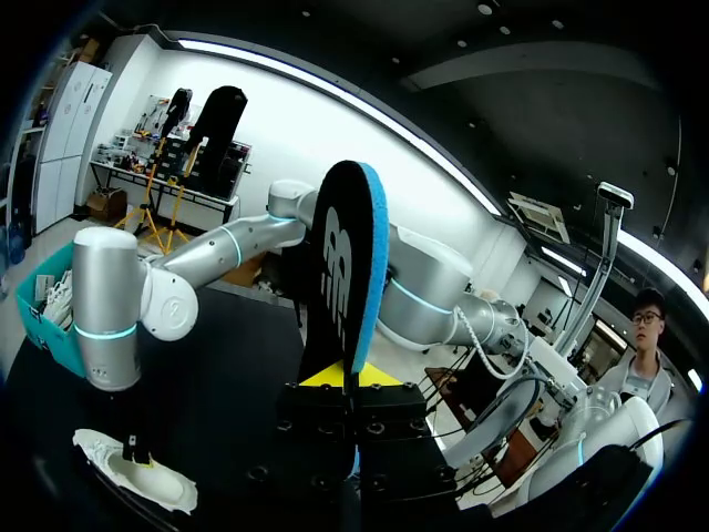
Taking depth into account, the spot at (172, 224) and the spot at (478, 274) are 558.9 centimetres apart.
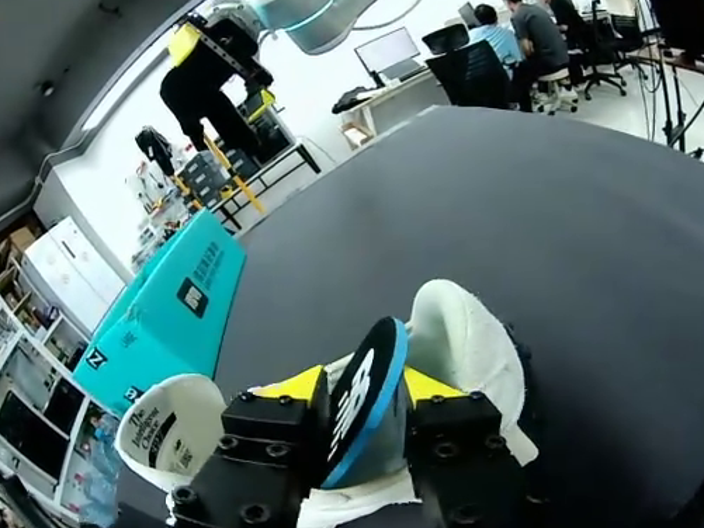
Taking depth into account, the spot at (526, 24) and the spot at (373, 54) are 152.2 centimetres apart.
